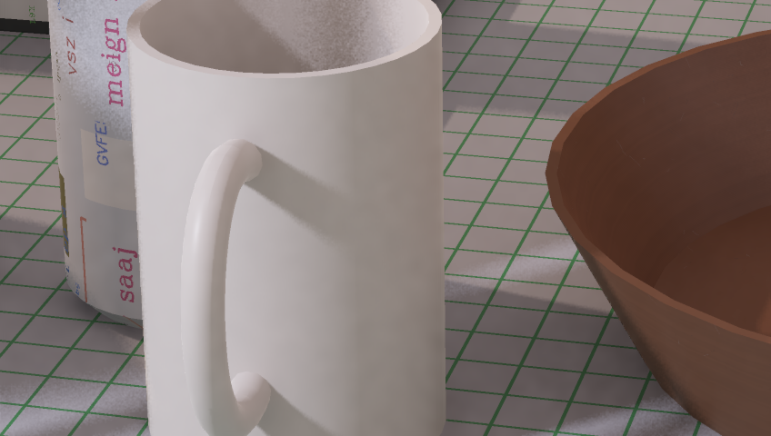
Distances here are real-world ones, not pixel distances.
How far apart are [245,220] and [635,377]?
12.9cm

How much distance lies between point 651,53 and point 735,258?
0.169 meters

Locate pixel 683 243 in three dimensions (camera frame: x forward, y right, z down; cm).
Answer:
(83.0, 8.2, 0.7)

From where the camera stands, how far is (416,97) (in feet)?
2.281

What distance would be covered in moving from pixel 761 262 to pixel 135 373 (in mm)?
174

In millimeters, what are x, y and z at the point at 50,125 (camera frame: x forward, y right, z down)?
(931, -103, -28)

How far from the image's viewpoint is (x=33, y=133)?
925 millimetres

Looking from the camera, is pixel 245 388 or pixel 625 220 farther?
pixel 625 220

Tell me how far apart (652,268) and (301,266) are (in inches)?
5.83

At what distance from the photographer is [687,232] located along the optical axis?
83.3cm

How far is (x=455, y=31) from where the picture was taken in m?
1.001

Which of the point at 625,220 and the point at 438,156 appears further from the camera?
the point at 625,220

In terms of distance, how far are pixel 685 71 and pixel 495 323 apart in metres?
0.102

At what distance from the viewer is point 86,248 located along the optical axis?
31.20 inches

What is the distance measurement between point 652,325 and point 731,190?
0.135 metres

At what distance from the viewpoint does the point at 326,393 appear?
2.326ft

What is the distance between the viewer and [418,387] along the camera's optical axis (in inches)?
28.52

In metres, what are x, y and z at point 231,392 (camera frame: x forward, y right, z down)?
(0.676, -0.034, 0.039)

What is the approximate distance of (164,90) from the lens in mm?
689

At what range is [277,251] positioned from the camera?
27.28 inches
